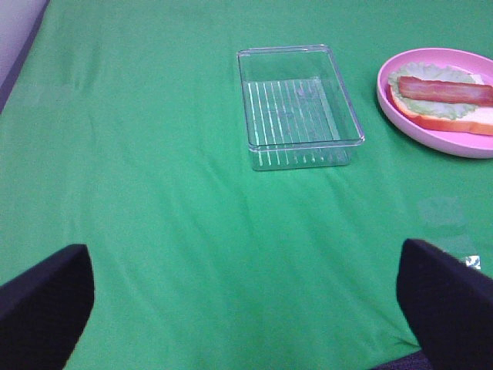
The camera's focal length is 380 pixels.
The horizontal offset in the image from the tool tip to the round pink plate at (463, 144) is 261 mm to the right.
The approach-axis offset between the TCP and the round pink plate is 326 mm.
